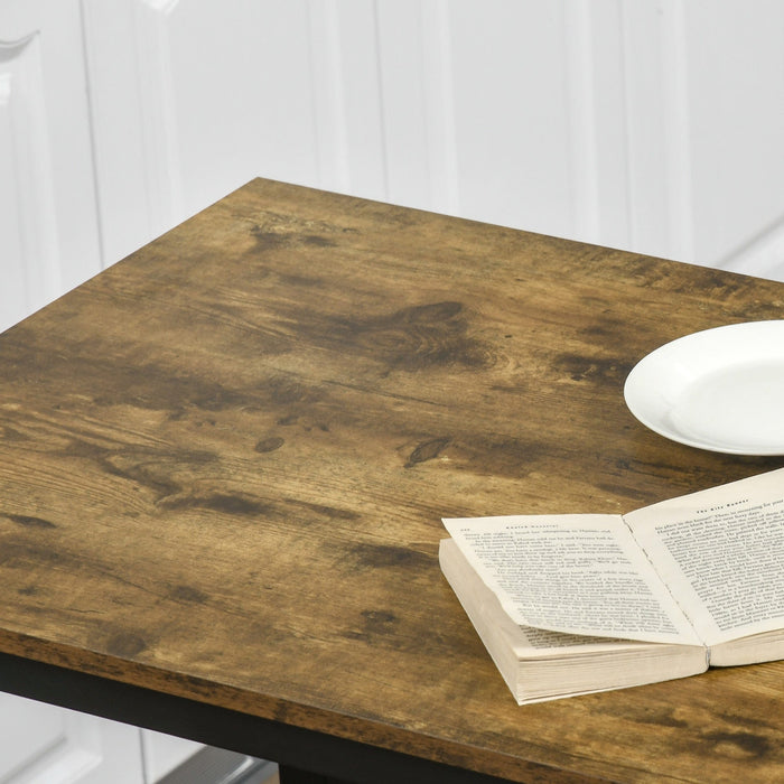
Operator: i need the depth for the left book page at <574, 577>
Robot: Approximately 1.560 meters.
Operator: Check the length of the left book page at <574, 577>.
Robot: Approximately 0.193 meters.
